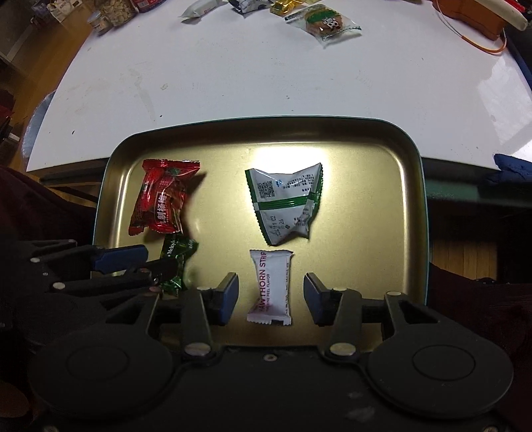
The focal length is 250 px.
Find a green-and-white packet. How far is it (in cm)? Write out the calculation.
Location: (285, 200)
Edge pixels: (253, 207), (319, 202)
Size in pixels = √((319 − 253)² + (207 − 202)²) = 66 px
True size ≈ 5.4 cm
Depth = focal length × true size ÷ size in pixels = 250 × 5.4 ÷ 66 = 20.5 cm
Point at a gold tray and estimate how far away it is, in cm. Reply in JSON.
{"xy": [368, 243], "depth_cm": 20.3}
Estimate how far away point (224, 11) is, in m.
0.299
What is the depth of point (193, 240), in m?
0.224
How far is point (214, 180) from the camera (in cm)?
23.4
